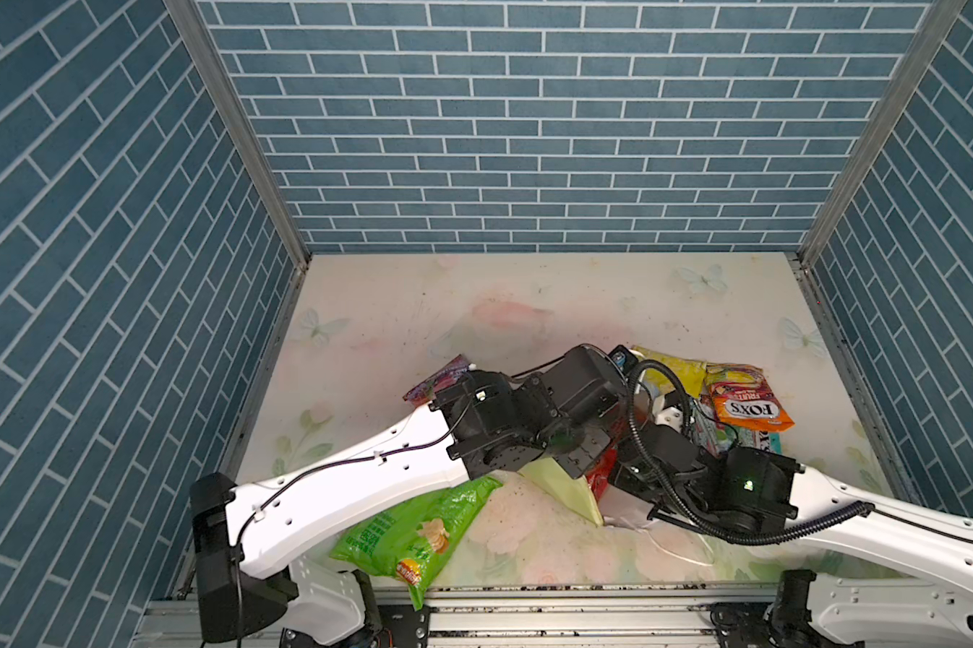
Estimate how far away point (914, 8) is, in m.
0.863
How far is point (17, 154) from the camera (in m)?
0.577
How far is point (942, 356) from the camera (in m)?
0.867
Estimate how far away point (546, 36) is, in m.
0.885
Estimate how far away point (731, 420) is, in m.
0.921
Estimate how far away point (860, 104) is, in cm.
98.2
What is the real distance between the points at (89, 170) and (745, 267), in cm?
118.3
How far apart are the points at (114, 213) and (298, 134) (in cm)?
39.2
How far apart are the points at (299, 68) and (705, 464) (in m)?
0.908
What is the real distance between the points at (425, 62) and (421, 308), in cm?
48.5
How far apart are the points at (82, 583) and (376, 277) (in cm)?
70.8
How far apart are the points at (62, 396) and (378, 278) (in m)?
0.629
